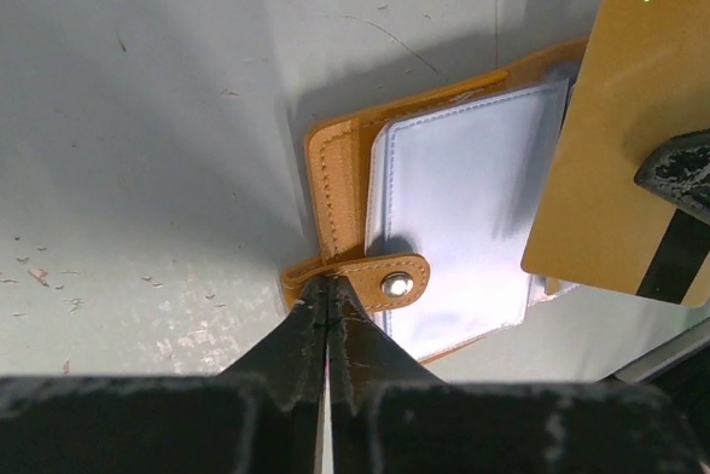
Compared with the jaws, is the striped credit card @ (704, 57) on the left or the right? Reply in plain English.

Hmm, right.

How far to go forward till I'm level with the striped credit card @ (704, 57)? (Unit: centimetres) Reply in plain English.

Around 3 cm forward.

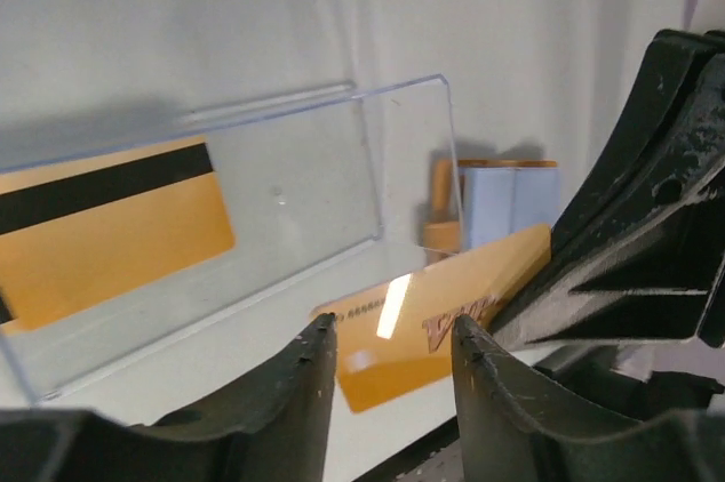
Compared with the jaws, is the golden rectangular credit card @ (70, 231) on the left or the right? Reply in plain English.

Hmm, left.

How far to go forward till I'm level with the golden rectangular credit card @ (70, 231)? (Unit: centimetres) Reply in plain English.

Around 4 cm forward.

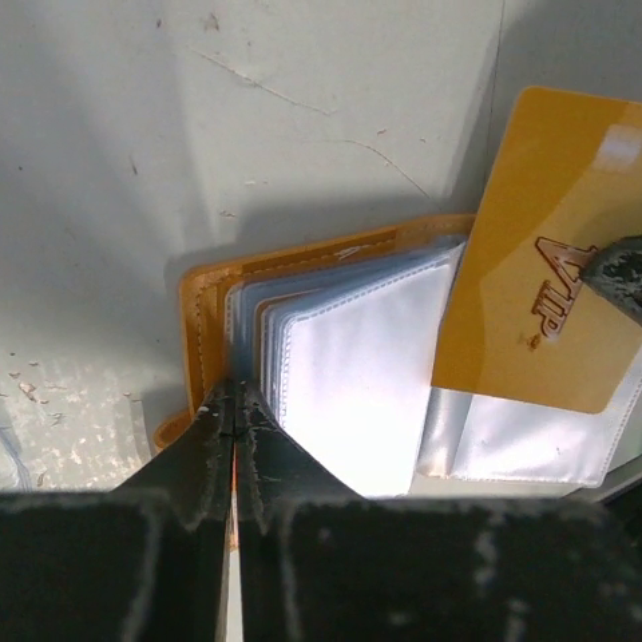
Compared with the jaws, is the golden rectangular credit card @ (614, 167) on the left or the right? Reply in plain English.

Hmm, right.

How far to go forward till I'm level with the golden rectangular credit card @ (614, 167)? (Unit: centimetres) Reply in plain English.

Around 3 cm forward.

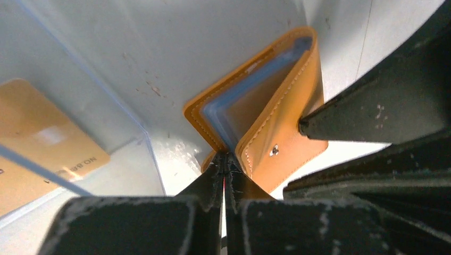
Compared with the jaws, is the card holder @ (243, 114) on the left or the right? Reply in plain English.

Hmm, right.

